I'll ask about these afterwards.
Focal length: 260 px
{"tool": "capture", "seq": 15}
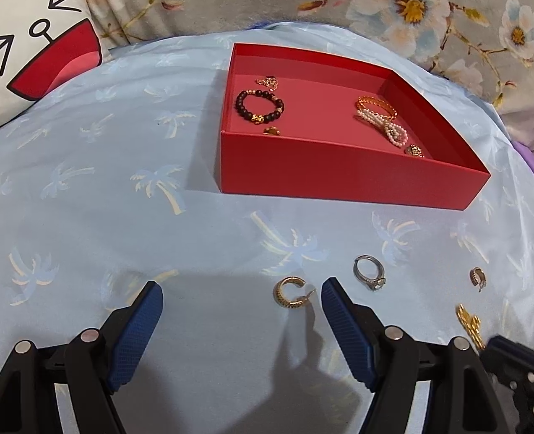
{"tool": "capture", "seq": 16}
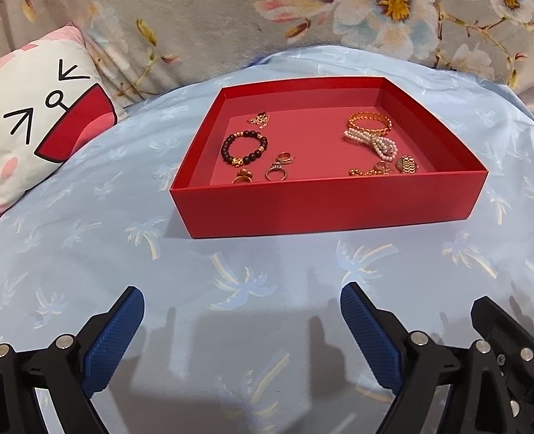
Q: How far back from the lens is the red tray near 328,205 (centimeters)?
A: That's 16.6 cm.
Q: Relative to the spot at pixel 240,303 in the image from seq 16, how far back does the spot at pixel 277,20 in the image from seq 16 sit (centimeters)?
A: Looks like 21.4 cm.
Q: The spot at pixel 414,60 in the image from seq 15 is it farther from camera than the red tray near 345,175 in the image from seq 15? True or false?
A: True
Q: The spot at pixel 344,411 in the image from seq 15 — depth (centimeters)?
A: The depth is 9.4 cm.
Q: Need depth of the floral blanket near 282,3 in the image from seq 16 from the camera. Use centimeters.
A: The depth is 33.6 cm.
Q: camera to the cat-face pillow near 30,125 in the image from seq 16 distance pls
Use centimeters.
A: Maybe 27.5 cm.
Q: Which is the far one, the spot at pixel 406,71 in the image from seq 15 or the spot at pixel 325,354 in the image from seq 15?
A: I'd go with the spot at pixel 406,71 in the image from seq 15.
